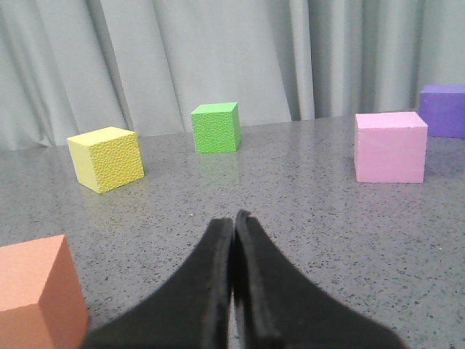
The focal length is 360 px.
Prompt: What's the yellow cube at x=105, y=154's width? Report lengths in m. Answer in JSON.
Response: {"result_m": 0.082}

